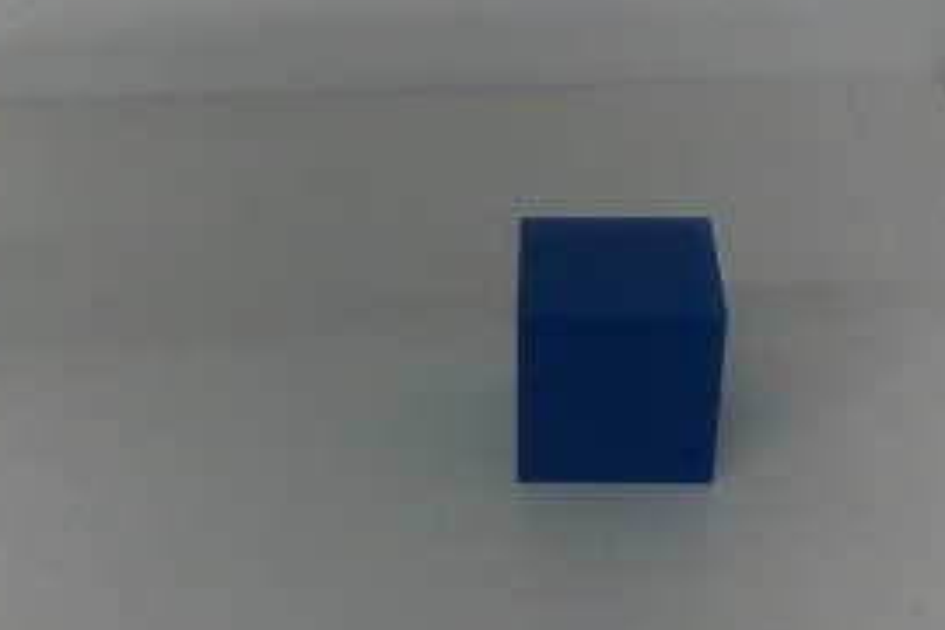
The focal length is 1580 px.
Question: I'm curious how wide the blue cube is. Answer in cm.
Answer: Maybe 4.8 cm.

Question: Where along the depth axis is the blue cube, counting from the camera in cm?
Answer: I'd estimate 36.8 cm.

